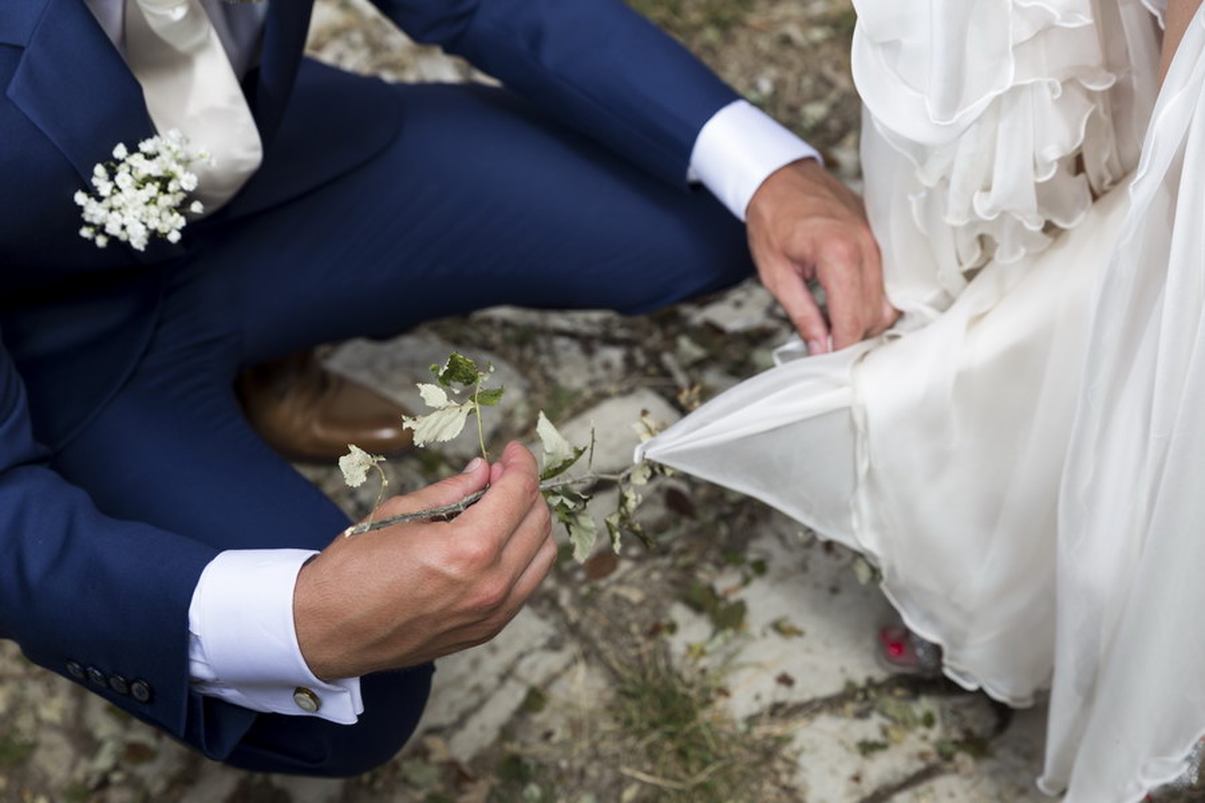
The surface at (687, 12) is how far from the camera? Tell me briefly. It's 1.680 metres away.
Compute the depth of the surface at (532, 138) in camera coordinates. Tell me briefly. The surface at (532, 138) sits about 1.215 metres away.
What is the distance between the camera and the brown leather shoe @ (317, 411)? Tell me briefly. About 1.321 metres from the camera.
